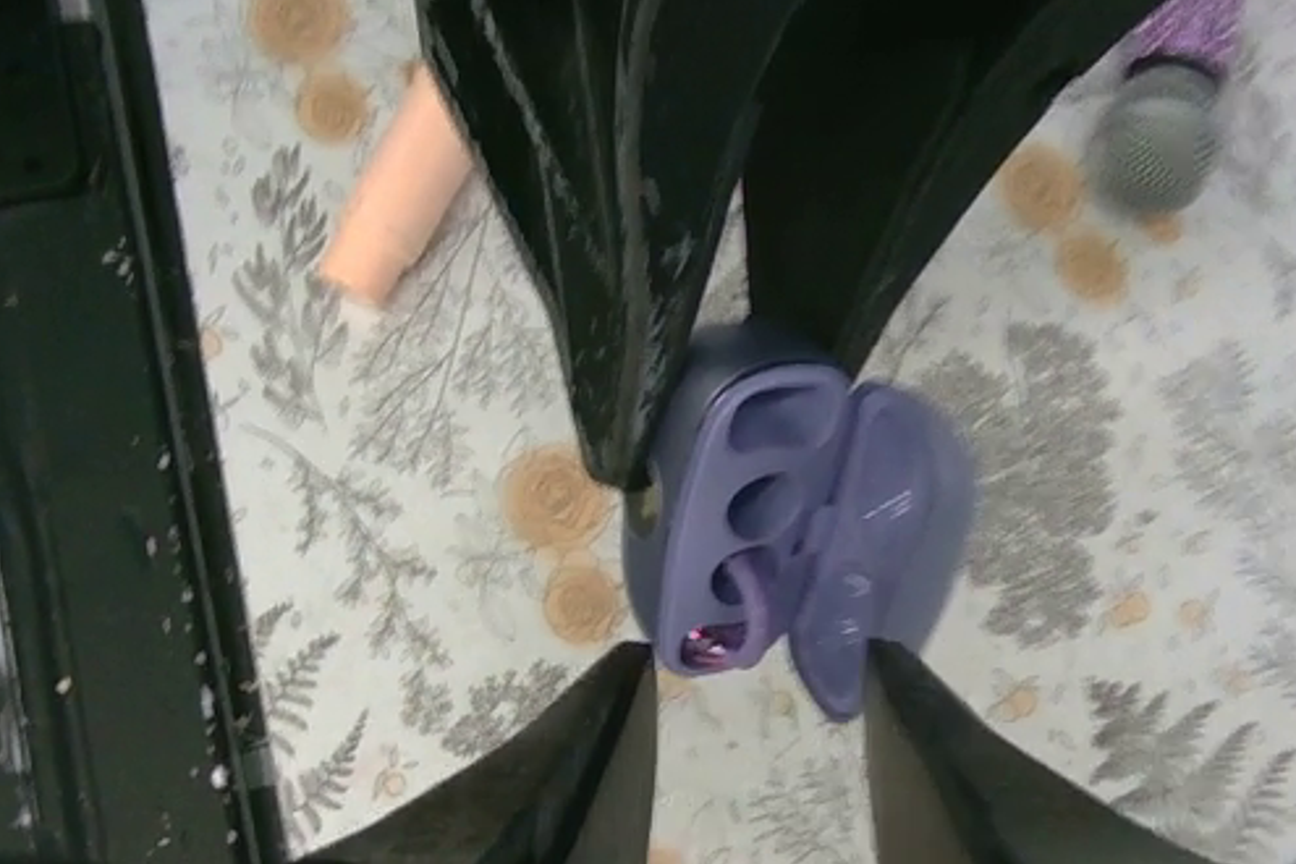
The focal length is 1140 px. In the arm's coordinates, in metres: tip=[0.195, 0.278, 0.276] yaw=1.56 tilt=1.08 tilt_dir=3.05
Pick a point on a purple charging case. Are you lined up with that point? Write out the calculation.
Purple charging case: at (797, 519)
Going straight down, the gripper lands at: (720, 688)
Offset right in the image: about 0.010 m
Offset up in the image: about 0.025 m
Image right, in the arm's axes = (cos(yaw), sin(yaw)) = (cos(1.56), sin(1.56)) = (0.011, 1.000)
Image up, in the arm's axes = (-sin(yaw), cos(yaw)) = (-1.000, 0.011)
Move = offset right * image right + offset up * image up = 0.010 * (0.011, 1.000) + 0.025 * (-1.000, 0.011) = (-0.025, 0.010) m
Target = tip + move = (0.195, 0.278) + (-0.025, 0.010) = (0.170, 0.288) m
Length of the move = sqrt((-0.025)^2 + 0.010^2) = 0.027 m
Lined up (within 0.02 m)? 0.027 >= 0.02, so no
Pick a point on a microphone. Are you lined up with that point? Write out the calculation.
Microphone: at (1150, 158)
Going straight down, the gripper lands at: (720, 688)
Offset right in the image: about 0.187 m
Offset up in the image: about 0.216 m
Image right, in the arm's axes = (cos(yaw), sin(yaw)) = (cos(1.56), sin(1.56)) = (0.011, 1.000)
Image up, in the arm's axes = (-sin(yaw), cos(yaw)) = (-1.000, 0.011)
Move = offset right * image right + offset up * image up = 0.187 * (0.011, 1.000) + 0.216 * (-1.000, 0.011) = (-0.214, 0.189) m
Target = tip + move = (0.195, 0.278) + (-0.214, 0.189) = (-0.019, 0.467) m
Length of the move = sqrt((-0.214)^2 + 0.189^2) = 0.286 m
Lined up (within 0.02 m)? 0.286 >= 0.02, so no
